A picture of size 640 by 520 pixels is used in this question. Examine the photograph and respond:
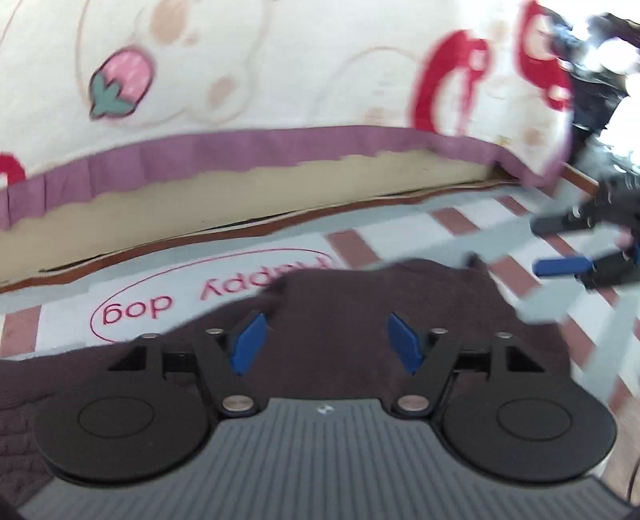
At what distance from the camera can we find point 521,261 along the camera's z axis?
0.336m

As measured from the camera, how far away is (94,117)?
190mm

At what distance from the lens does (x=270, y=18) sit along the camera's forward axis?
19.4cm

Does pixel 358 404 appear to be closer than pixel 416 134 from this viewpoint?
Yes

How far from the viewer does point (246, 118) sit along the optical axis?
0.853ft

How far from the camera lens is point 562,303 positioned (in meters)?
0.290

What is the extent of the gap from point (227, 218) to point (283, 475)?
338 millimetres

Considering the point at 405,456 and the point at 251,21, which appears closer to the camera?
the point at 405,456

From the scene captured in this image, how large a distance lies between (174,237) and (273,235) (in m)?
0.126

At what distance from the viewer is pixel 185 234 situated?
0.340 m

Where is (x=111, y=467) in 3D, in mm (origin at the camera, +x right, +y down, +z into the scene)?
(-41, 40, 36)

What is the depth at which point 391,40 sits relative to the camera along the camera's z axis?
0.789 feet

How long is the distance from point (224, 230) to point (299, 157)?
12.9cm

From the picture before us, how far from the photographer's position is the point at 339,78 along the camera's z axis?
0.259 metres

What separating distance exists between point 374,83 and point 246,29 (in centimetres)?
14.4

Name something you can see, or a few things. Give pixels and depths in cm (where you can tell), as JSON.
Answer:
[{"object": "pink strawberry", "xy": [129, 75], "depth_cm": 18.0}, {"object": "dark brown knitted jumper", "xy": [380, 304]}]

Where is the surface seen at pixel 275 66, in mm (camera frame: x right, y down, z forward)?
(-45, -179, 231)

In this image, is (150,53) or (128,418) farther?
(150,53)
